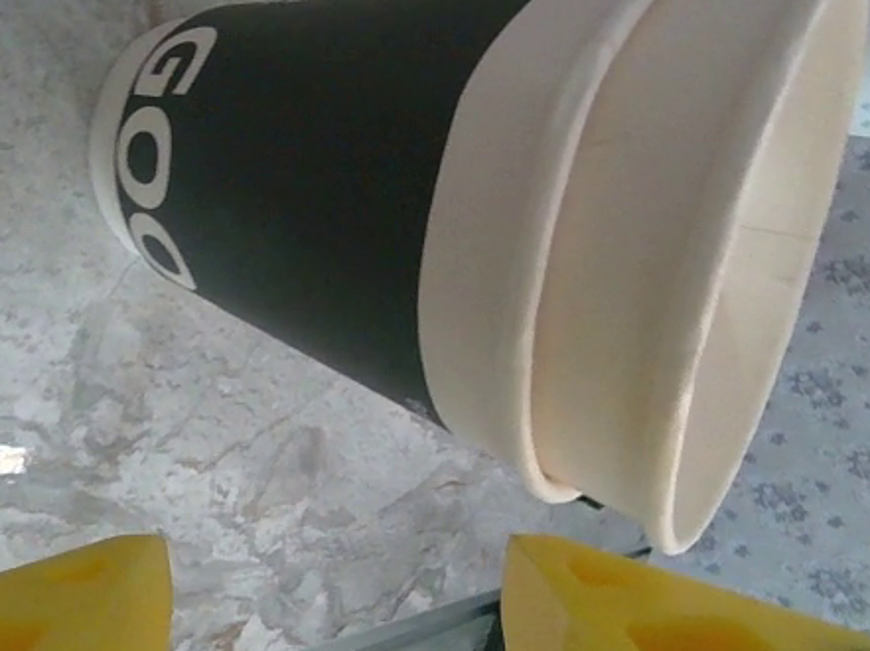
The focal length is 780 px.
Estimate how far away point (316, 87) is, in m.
0.12
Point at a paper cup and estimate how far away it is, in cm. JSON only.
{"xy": [523, 204], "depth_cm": 9.1}
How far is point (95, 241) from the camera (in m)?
0.17
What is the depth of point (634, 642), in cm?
6.6
